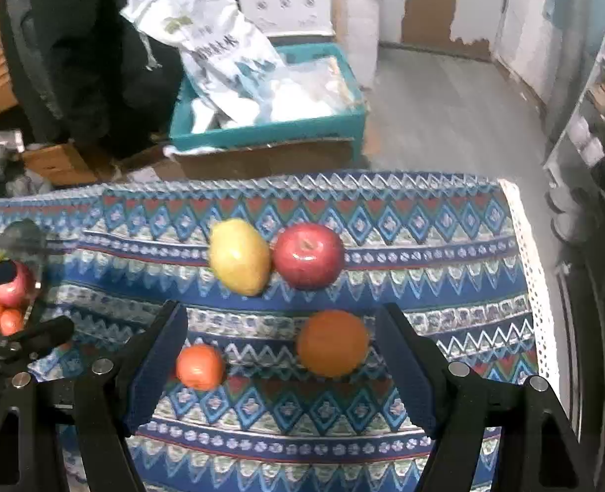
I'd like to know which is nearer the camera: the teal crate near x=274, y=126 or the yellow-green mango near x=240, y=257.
The yellow-green mango
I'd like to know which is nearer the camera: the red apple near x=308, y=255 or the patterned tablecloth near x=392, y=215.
The red apple
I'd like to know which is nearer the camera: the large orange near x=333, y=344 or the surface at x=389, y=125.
The large orange near x=333, y=344
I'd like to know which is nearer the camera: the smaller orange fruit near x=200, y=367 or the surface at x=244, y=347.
The smaller orange fruit near x=200, y=367
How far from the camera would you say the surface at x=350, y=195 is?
Around 364mm
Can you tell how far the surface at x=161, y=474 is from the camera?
Around 215mm
